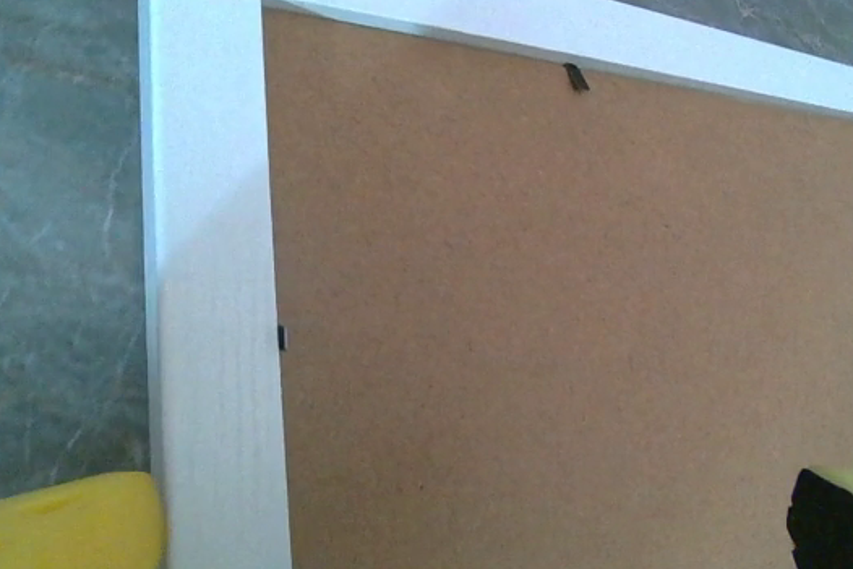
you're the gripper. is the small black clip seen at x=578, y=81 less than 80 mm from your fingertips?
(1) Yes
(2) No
(2)
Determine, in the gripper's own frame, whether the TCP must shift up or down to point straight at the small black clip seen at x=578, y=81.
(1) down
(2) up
(2)
